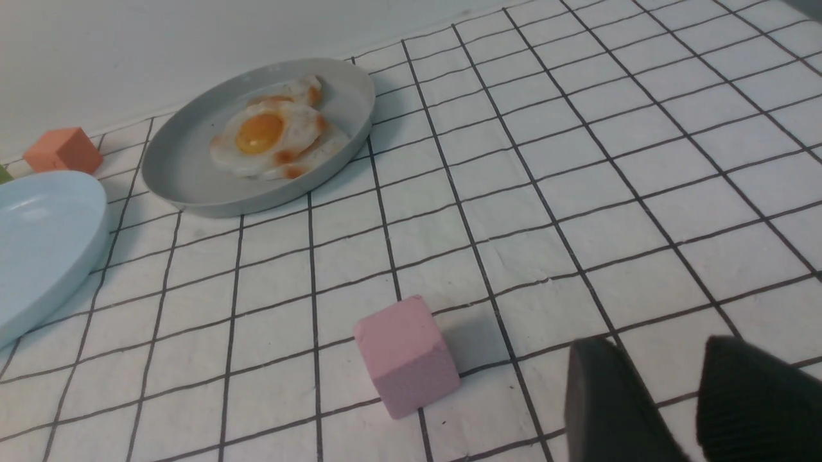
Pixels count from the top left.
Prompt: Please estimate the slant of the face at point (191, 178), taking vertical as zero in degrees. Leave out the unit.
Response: 81

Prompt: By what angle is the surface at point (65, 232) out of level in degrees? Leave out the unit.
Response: 2

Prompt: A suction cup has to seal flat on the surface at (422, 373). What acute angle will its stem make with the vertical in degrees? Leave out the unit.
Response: 89

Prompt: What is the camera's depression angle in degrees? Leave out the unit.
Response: 42

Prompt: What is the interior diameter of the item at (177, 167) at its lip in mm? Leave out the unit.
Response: 175

